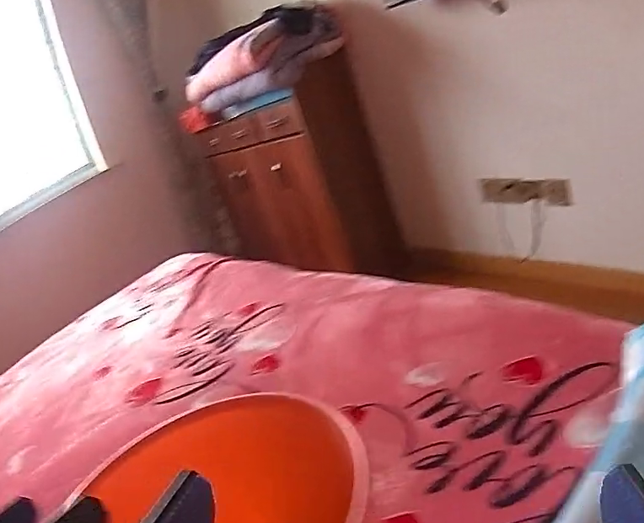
Prompt: need distance pixel (361,20) to pixel (504,300)
In m, please. Digits only.
Response: 1.43

Prompt: need distance pixel (168,82) to pixel (61,216)
In m, please. Digits only.
Response: 0.85

Prompt: need distance pixel (443,160) to pixel (24,177)
In m, please. Digits only.
Response: 2.04

Prompt: Pixel (24,177) closer than 1 metre to the lens?
Response: No.

Prompt: From the viewpoint of this shot, is pixel (504,300) under 0.31 metres away?
Response: No.

Prompt: closer one? pixel (147,486) / pixel (361,20)
Response: pixel (147,486)

Prompt: Is pixel (443,160) further back in the scene than pixel (61,216)?
Response: No.

